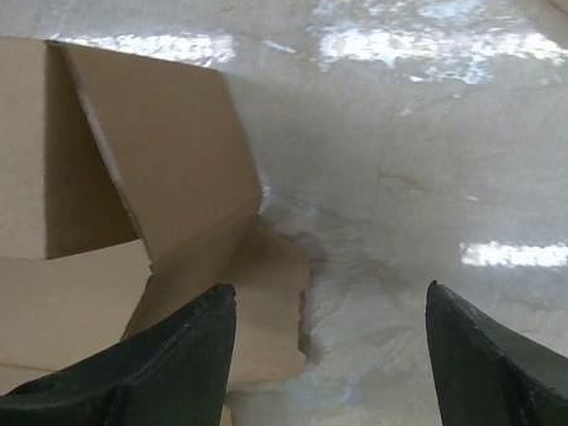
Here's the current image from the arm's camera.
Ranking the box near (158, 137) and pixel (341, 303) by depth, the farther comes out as pixel (341, 303).
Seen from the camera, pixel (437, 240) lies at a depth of 196 mm.
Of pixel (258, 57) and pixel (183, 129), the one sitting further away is pixel (258, 57).
